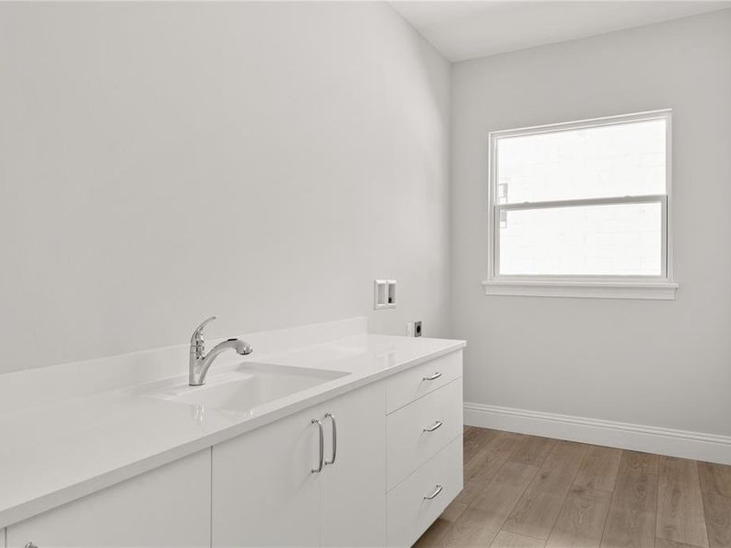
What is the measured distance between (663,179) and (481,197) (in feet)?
3.71

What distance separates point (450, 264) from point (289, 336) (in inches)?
77.2

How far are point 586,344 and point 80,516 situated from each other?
10.4 feet

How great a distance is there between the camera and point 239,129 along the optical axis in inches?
75.1

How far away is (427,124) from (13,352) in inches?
109

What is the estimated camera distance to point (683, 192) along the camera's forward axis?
10.3 ft

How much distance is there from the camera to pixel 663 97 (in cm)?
317

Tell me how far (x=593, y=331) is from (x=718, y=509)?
1.19 metres

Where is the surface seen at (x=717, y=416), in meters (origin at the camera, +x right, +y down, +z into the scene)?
(2.04, 0.82, 3.05)

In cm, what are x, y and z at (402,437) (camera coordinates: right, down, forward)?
(13, 57, 187)

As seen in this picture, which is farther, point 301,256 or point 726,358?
point 726,358

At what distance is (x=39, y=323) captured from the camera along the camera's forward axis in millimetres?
1290

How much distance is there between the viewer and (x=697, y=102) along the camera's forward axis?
308 cm

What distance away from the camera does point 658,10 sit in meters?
3.06

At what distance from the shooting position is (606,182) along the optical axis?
3371mm

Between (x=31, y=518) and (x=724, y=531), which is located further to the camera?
(x=724, y=531)

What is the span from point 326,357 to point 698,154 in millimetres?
2565

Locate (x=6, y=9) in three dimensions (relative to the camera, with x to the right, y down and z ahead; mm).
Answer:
(-823, -607, 1225)

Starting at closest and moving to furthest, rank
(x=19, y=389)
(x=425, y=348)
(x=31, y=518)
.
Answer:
(x=31, y=518) → (x=19, y=389) → (x=425, y=348)

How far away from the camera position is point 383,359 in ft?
6.30

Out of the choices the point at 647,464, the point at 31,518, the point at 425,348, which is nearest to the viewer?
the point at 31,518

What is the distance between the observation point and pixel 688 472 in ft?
9.49

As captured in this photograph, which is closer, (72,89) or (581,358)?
(72,89)
